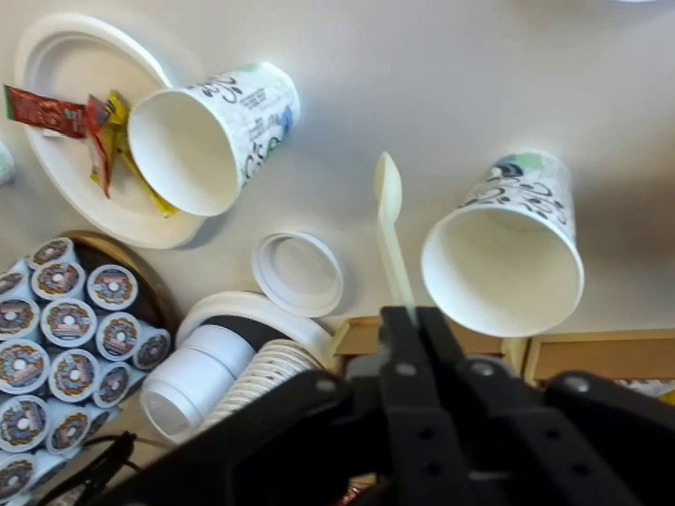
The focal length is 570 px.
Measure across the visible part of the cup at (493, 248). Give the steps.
Real span ≈ 8.9 cm
Edges: (420, 260), (575, 236)
Span in the image = √((575 - 420)² + (260 - 236)²) = 157 px
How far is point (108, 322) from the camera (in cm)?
59.1
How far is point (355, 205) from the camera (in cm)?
48.0
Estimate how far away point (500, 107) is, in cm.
38.5
